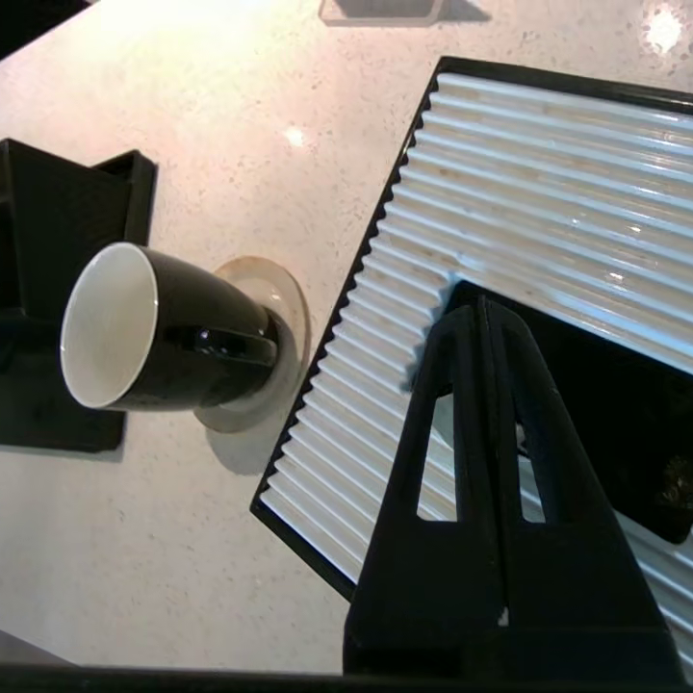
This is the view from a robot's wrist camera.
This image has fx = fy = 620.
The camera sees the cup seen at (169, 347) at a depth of 31.6 centimetres.
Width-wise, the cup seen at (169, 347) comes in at 8.4 centimetres.
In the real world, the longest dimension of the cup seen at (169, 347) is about 12.0 centimetres.
